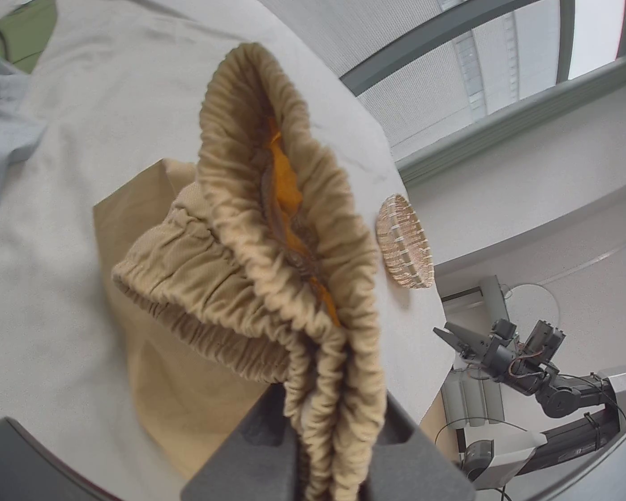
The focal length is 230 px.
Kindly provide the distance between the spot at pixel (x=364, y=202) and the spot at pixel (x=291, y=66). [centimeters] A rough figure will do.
around 47cm
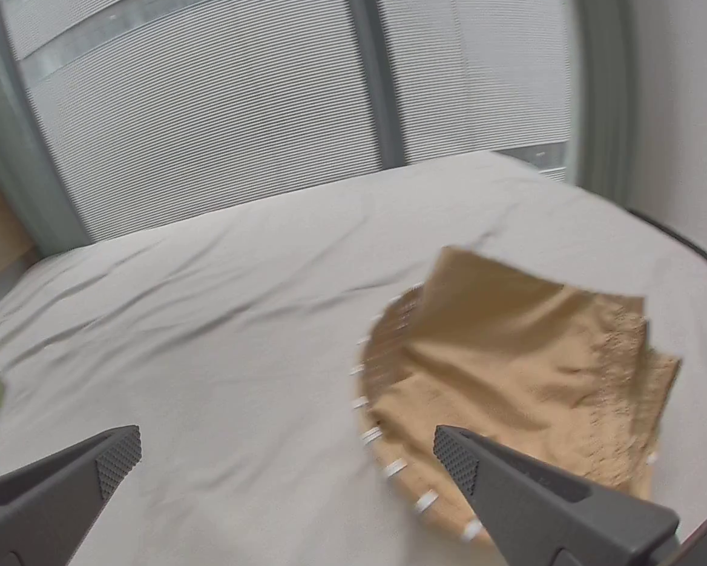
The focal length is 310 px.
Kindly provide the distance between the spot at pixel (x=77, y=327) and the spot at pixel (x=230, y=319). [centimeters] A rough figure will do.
around 40cm
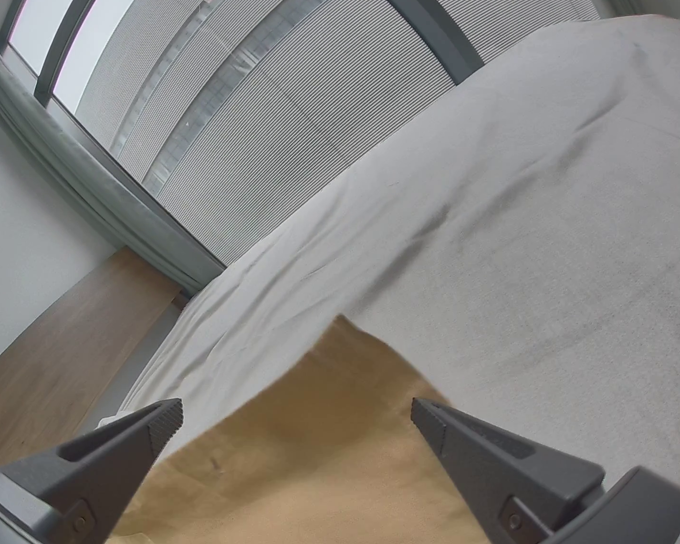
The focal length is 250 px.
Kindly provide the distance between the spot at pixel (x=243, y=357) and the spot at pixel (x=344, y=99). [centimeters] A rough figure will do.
around 94cm
